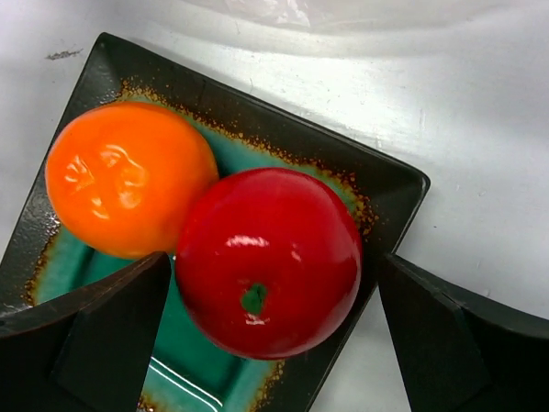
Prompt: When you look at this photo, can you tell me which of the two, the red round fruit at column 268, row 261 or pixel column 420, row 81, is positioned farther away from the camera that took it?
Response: pixel column 420, row 81

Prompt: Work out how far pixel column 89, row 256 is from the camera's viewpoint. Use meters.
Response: 0.219 meters

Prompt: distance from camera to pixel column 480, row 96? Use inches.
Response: 6.9 inches

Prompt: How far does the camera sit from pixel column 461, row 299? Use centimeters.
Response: 9.1 centimeters

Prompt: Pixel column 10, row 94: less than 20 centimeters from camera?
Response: nope

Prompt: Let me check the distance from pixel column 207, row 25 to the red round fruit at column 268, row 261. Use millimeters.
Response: 156 millimeters

